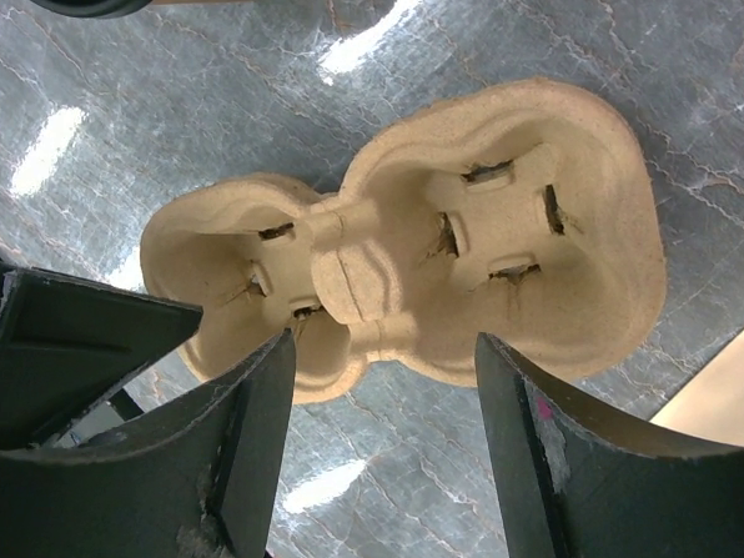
What lateral offset separates the tan pulp cup carrier at (x=497, y=214) from the gripper's fingertips? I need it in metres. Answer: It comes to 0.047 meters right.
please estimate depth for the tan pulp cup carrier at (x=497, y=214)
I need it in metres. Answer: Roughly 0.206 meters.
